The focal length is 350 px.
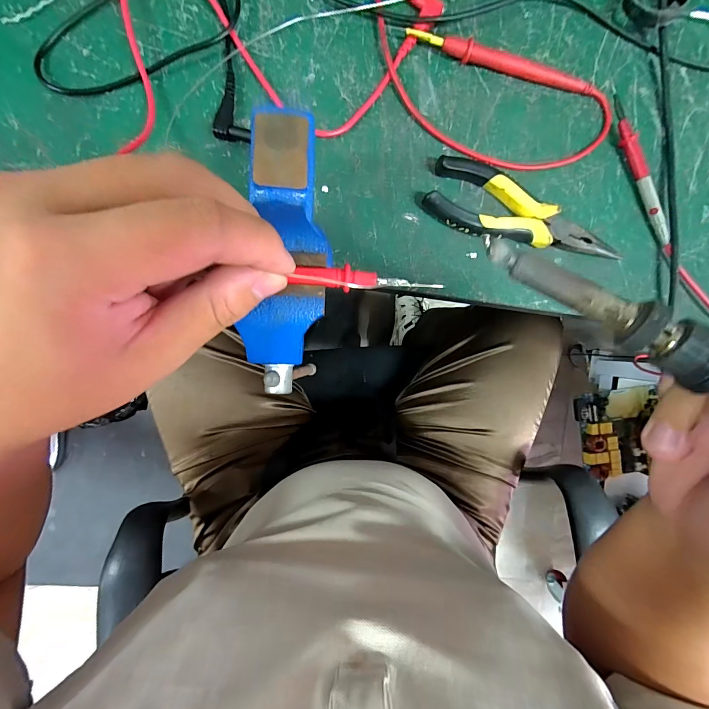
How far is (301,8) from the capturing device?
0.846 feet

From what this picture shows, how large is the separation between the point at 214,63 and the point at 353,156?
0.384 feet

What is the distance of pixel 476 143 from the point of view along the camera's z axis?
270 mm

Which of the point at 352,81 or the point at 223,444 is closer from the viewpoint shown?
the point at 352,81

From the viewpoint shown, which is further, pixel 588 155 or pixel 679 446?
pixel 588 155

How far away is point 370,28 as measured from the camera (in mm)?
262

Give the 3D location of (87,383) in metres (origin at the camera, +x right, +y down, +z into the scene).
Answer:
(-0.089, 0.010, 0.117)

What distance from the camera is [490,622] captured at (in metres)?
0.220

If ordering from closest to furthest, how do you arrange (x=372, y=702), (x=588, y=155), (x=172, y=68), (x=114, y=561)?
1. (x=372, y=702)
2. (x=172, y=68)
3. (x=588, y=155)
4. (x=114, y=561)

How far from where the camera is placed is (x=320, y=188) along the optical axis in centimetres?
26.0

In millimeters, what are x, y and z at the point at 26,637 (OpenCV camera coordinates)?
(-674, 581, 725)

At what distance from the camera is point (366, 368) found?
1.988 ft

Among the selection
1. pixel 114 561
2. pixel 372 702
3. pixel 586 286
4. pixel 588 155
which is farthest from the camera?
pixel 114 561

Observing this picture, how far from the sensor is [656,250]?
0.284m

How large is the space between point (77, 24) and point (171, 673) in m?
0.411

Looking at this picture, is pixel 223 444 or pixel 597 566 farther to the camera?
pixel 223 444

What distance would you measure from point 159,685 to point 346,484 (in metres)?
0.202

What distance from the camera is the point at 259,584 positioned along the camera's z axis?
0.239 metres

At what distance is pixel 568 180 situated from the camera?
0.278 meters

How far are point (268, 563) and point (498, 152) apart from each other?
35.5 centimetres

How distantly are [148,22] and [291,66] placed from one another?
103 millimetres

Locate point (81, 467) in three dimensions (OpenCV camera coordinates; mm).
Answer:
(-731, 304, 944)

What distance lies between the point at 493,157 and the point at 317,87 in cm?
14.2
